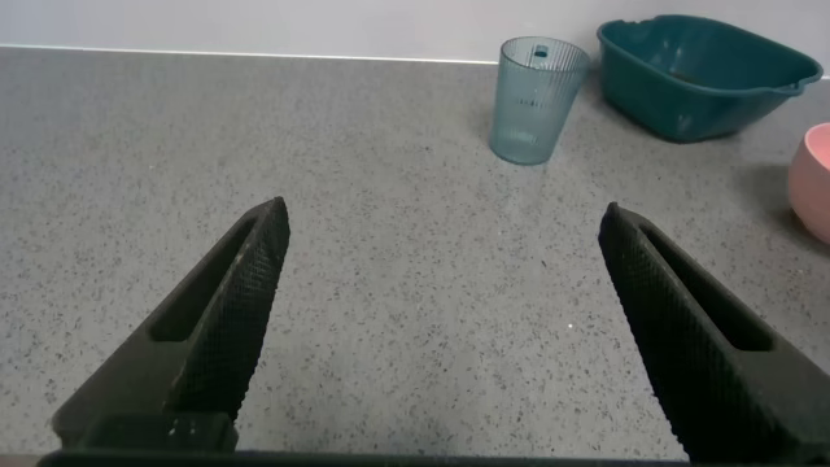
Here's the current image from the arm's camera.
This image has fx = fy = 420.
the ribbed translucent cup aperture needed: 7.2 centimetres
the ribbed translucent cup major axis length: 13.0 centimetres
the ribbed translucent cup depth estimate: 40.7 centimetres
